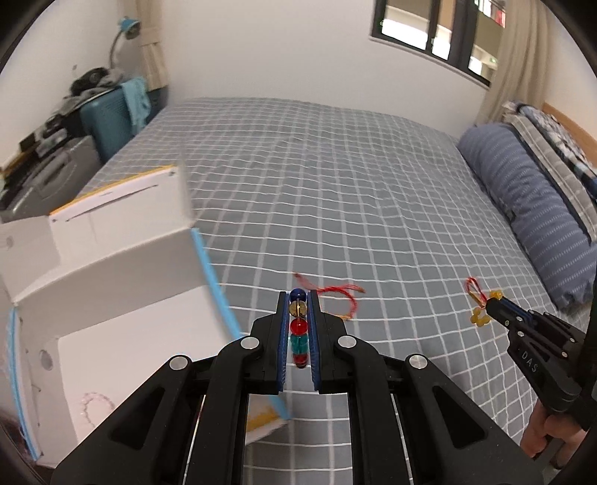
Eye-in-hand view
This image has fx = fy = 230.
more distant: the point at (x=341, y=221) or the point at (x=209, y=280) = point at (x=341, y=221)
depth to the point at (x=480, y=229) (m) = 0.528
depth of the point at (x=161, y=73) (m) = 0.699
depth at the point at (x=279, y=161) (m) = 0.630
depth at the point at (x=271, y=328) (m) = 0.090
